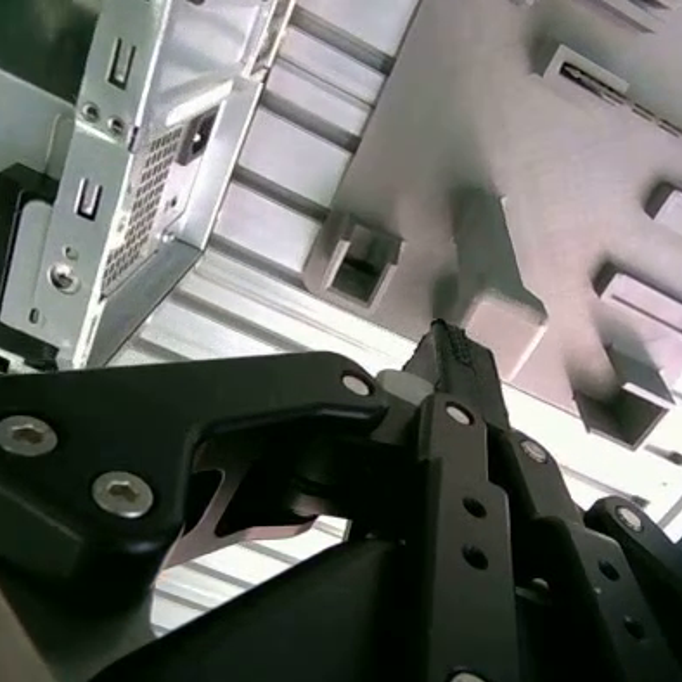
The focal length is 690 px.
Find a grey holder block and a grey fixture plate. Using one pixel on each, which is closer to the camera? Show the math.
Grey holder block: pixel (625, 419), depth ≈ 39.1 cm
Grey fixture plate: pixel (468, 116), depth ≈ 32.5 cm
Depths: 32.5 < 39.1
Closer to the camera: grey fixture plate
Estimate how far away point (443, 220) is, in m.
0.351
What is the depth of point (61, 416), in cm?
8.2
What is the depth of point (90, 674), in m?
0.069
